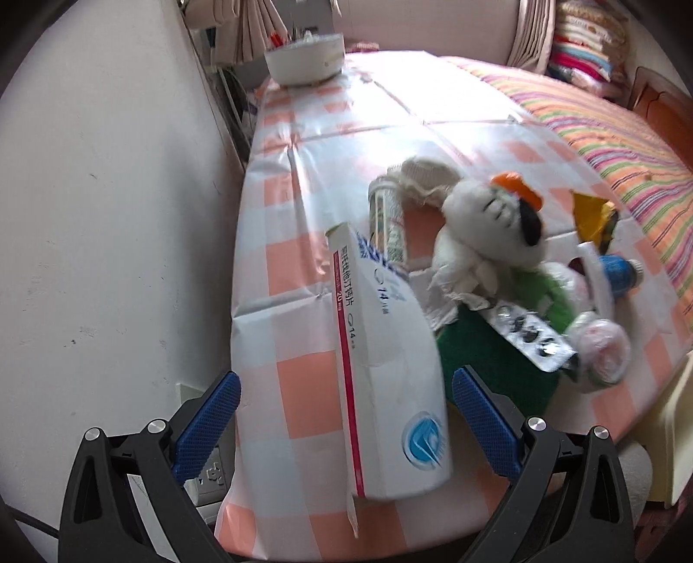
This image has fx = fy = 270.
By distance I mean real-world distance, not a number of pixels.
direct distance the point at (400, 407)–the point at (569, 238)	262 mm
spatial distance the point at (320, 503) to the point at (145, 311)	297 mm
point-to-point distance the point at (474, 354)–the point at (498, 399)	67 mm
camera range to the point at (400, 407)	95 mm
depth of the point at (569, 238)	204 mm
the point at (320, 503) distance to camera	130 mm
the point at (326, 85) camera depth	461 mm
